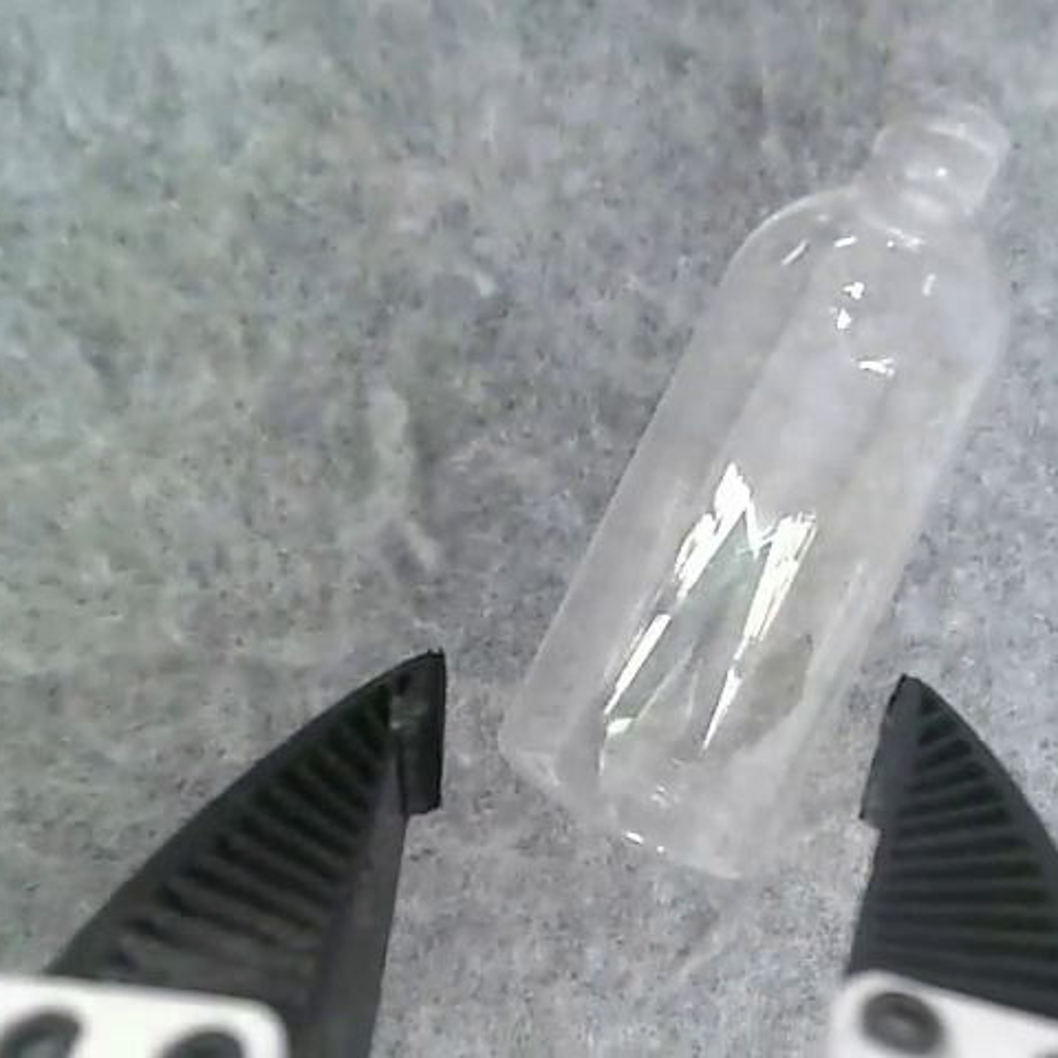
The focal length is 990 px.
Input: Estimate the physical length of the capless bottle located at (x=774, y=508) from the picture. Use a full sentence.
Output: A ruler laid along the capless bottle located at (x=774, y=508) would read about 14 cm.
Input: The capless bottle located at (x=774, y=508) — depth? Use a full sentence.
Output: The capless bottle located at (x=774, y=508) has a depth from the camera of 17 cm.
